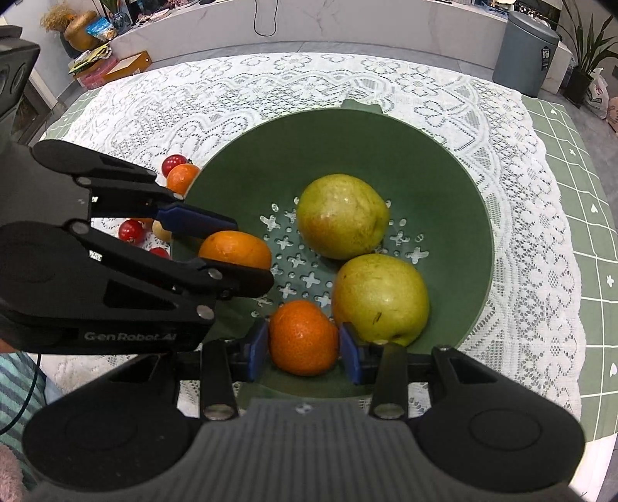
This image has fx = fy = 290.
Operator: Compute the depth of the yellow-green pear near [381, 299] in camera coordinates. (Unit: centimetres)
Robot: about 15.7 cm
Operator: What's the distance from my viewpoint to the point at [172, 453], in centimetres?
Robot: about 4.0 cm
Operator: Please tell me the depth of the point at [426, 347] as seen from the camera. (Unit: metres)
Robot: about 0.146 m
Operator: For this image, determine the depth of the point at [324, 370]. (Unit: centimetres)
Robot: about 14.1 cm
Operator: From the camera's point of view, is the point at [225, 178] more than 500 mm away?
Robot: no
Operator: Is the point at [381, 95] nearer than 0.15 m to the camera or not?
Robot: no
